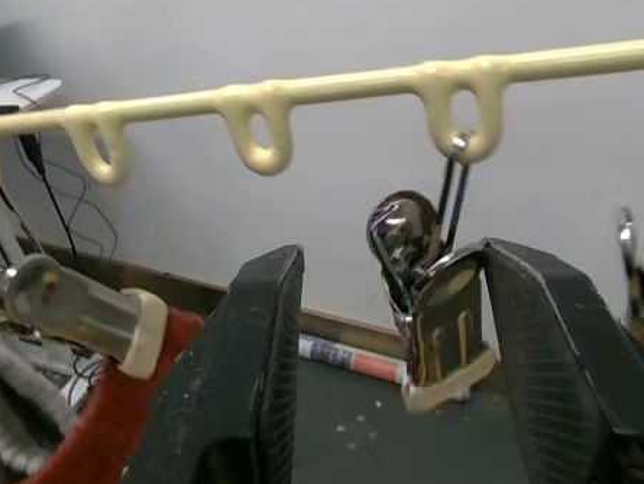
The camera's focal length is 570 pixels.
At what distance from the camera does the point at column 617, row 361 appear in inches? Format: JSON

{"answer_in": 2.6}

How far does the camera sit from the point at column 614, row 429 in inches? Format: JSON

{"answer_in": 2.3}

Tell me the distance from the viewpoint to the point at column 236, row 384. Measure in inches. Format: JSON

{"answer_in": 2.6}

